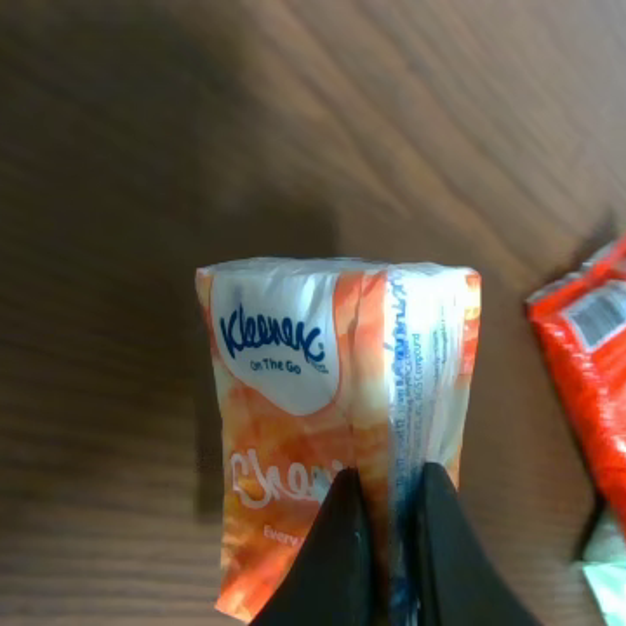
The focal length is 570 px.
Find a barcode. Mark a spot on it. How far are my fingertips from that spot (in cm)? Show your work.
Where the fingertips would meet: at (381, 517), depth ≈ 9.5 cm
Barcode: at (609, 306), depth ≈ 25.4 cm
Forward = object depth − fingertip depth = 25.4 − 9.5 = 15.9 cm
Right of the fingertips ≈ 10.2 cm
Down from the fingertips ≈ -3.6 cm
Total distance = √(forward² + right² + down²) = √(15.9² + 10.2² + (-3.6)²) = 19.2 cm
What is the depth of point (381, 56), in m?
0.19
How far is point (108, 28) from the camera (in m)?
0.12
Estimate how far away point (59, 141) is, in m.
0.12
